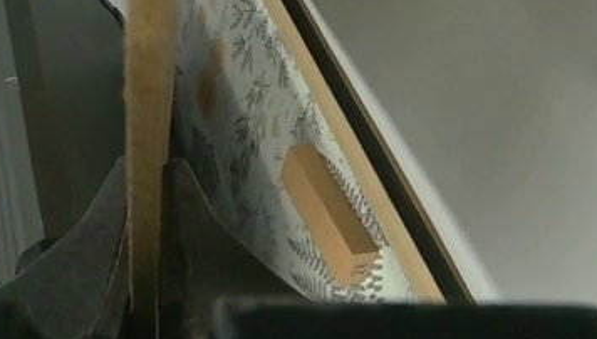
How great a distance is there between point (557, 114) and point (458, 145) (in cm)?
5.1

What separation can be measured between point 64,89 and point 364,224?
17.2 cm

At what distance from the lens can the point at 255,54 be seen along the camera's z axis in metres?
0.456

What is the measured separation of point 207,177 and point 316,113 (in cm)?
18.5

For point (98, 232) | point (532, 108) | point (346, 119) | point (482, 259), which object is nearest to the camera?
point (98, 232)

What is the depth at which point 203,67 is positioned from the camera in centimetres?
54.0

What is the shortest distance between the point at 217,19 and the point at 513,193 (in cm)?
28.6

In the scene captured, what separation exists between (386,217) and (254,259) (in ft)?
0.748

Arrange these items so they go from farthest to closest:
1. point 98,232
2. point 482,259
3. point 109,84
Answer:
point 109,84, point 482,259, point 98,232

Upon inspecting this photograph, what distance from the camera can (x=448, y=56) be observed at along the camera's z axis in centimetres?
29.7

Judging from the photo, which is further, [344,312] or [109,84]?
[109,84]

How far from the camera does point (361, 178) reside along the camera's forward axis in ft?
1.082

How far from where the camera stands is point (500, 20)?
27.1 cm

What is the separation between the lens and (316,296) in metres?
0.428

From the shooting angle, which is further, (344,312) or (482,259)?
(482,259)

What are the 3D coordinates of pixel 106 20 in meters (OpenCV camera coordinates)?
(-0.145, -0.112, 0.529)

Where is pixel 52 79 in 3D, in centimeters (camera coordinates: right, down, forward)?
(-13.2, -4.7, 37.2)

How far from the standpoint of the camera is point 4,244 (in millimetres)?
305

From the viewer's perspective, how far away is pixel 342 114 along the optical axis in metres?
0.338

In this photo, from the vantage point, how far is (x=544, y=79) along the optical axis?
25.8 cm

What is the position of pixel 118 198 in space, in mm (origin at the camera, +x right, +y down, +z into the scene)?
(-29, 5, 113)

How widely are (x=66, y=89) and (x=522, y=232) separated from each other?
23.9 centimetres

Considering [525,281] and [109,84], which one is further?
[109,84]
